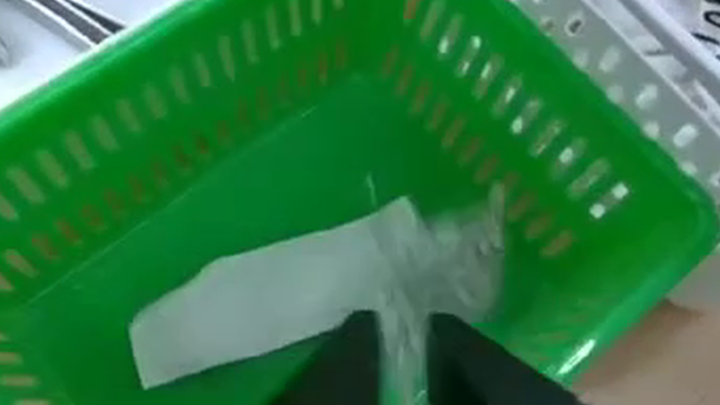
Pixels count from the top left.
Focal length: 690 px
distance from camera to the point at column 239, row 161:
0.20 m
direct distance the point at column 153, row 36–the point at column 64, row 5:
0.07 m
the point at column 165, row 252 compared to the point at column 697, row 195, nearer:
The point at column 697, row 195
